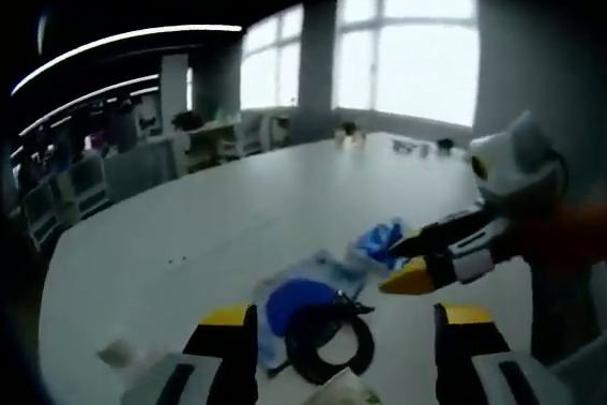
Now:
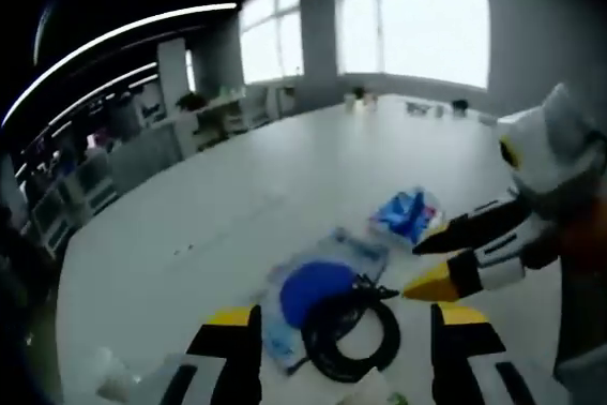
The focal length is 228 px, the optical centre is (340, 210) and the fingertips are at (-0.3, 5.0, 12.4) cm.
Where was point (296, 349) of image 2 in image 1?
[278, 354]
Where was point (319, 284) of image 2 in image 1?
[301, 299]
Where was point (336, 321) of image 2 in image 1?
[317, 331]
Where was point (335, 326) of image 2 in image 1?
[316, 335]
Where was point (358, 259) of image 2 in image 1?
[337, 280]
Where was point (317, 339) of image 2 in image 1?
[298, 345]
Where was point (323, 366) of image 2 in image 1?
[304, 370]
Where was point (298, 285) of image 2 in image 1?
[282, 299]
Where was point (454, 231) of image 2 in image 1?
[426, 238]
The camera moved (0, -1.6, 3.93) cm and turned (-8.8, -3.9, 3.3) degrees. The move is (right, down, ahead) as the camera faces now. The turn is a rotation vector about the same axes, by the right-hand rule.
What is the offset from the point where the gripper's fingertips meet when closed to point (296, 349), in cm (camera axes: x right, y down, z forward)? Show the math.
Same point in image 1: (278, 354)
Lens distortion: too large to triangulate
Estimated depth: about 21.5 cm
Right of the camera: about -4.9 cm
Down from the camera: about 15.4 cm
Offset = (right, down, depth) - fingertips = (-4.9, 15.4, 21.5) - (-0.3, 5.0, 12.4) = (-4.6, 10.4, 9.1) cm
Would closing now pinch that exact spot? no
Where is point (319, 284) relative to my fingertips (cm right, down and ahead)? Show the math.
Same point in image 1: (301, 299)
Lens distortion: too large to triangulate
Estimated depth: about 28.6 cm
Right of the camera: about -2.7 cm
Down from the camera: about 9.6 cm
Offset = (right, down, depth) - fingertips = (-2.7, 9.6, 28.6) - (-0.3, 5.0, 12.4) = (-2.4, 4.6, 16.2) cm
Would closing now pinch that exact spot? no
